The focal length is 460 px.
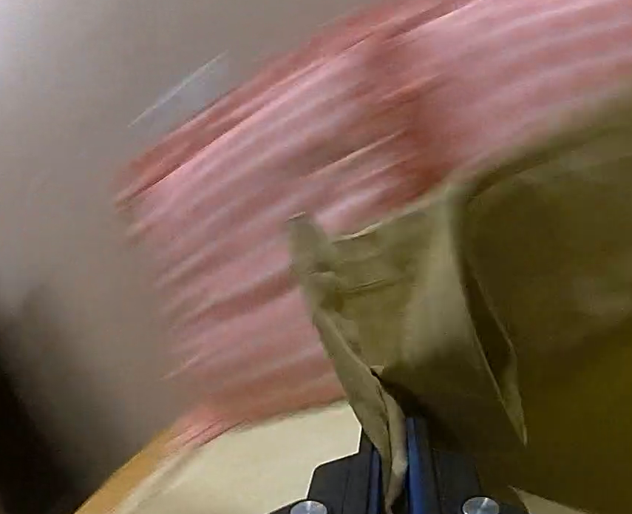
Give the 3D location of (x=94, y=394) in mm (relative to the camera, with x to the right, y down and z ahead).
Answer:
(-563, 318, 1006)

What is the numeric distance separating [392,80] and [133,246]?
1.834 feet

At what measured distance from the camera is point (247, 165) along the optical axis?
58.5cm

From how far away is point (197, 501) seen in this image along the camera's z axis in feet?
1.322

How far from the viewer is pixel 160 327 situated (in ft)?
2.745

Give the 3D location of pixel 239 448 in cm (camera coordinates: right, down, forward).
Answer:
(-9.9, 22.6, 51.2)

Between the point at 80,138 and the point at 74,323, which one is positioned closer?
the point at 80,138

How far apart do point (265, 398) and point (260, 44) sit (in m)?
0.503

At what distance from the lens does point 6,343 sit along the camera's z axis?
3.519 ft

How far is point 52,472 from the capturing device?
0.976 meters

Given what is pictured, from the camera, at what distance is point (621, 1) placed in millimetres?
323

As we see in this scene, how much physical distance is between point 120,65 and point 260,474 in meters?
0.735

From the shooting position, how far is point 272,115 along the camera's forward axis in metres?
0.577

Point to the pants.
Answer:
(602, 330)

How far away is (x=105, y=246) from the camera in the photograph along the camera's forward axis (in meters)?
0.860

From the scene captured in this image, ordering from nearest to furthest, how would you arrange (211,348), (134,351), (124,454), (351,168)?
(351,168) < (211,348) < (134,351) < (124,454)

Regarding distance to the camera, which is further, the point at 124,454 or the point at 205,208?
the point at 124,454

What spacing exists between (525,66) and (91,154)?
79.0 centimetres
